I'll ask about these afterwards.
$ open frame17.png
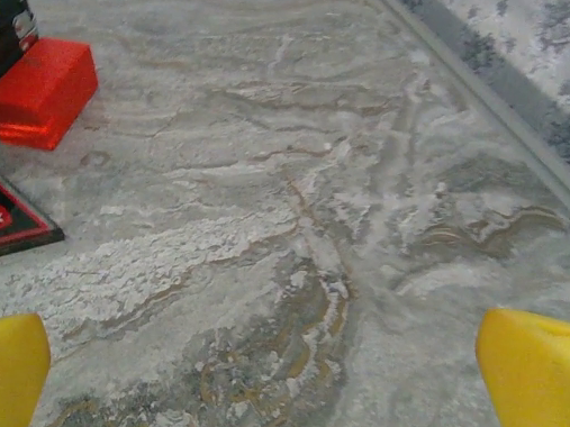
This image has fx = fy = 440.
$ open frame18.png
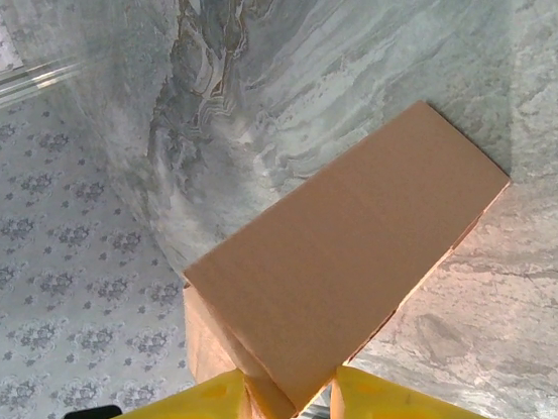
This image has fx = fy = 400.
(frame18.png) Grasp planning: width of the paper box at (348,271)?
About 3.9 centimeters, judging by the image.
